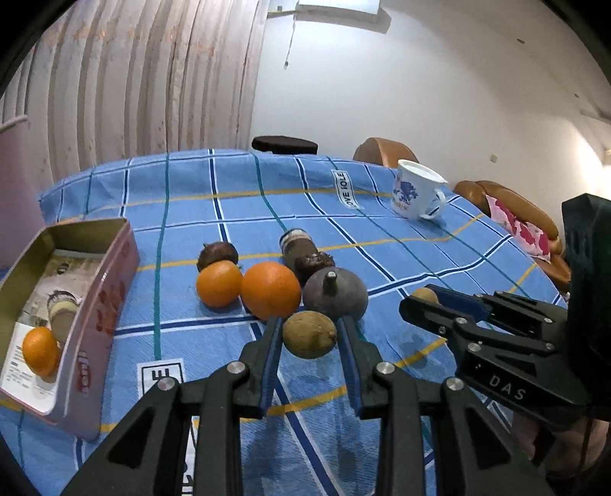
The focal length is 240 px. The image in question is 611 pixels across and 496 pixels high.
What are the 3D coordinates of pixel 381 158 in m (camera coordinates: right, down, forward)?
(0.442, -0.631, 1.260)

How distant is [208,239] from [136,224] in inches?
4.76

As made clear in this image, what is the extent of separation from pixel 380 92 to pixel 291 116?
1.021 m

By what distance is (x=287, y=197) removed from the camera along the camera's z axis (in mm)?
377

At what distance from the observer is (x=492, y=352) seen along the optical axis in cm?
7.9

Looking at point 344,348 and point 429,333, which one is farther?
point 429,333

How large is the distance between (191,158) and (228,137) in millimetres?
1923

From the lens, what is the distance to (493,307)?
13.2cm

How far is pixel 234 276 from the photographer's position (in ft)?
0.583

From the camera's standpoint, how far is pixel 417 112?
6.678ft

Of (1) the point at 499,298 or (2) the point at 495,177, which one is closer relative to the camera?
(1) the point at 499,298

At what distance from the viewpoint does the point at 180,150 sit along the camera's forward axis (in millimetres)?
1290

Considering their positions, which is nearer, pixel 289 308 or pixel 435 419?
pixel 435 419

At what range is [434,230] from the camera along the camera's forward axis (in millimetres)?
397

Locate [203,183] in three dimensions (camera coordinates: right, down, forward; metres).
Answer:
(-0.168, -0.129, 0.338)

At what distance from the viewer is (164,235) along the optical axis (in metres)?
0.245

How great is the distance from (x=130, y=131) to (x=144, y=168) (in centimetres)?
100.4

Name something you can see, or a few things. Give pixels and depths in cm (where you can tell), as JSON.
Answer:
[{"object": "small tan-brown fruit", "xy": [309, 334], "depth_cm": 11.2}, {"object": "table", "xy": [382, 237], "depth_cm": 32.9}, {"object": "stem", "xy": [330, 280], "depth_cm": 15.8}, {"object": "pink tin", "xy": [96, 305]}]
